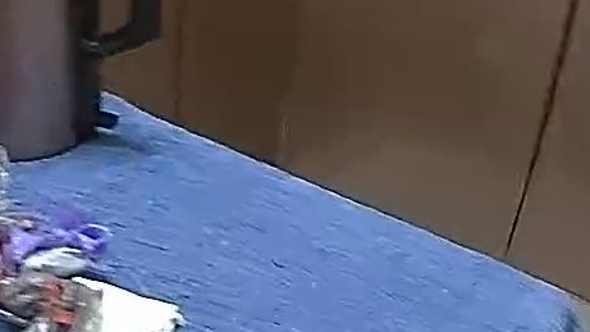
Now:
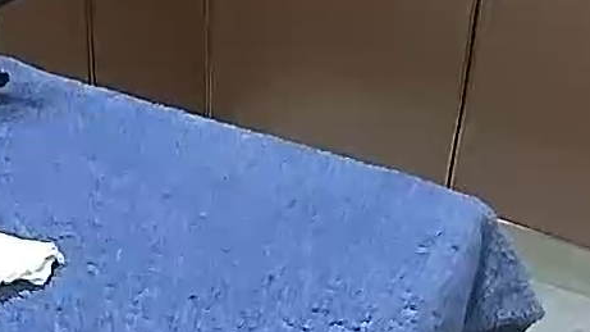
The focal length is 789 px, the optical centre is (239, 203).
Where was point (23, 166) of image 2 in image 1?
[135, 216]
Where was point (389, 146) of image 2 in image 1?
[454, 204]
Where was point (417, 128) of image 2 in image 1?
[483, 189]
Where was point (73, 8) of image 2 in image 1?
[164, 40]
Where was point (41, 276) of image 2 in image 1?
out of view
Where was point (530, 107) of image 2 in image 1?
out of view
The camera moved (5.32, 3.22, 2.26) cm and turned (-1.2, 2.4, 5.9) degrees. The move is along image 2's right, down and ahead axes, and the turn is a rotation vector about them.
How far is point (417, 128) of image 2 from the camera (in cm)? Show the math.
Same point in image 1: (483, 189)
Lens distortion: too large to triangulate
Depth ≈ 120.5 cm
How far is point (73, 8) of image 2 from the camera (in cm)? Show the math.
Same point in image 1: (164, 40)
Lens distortion: too large to triangulate
Depth ≈ 101.5 cm
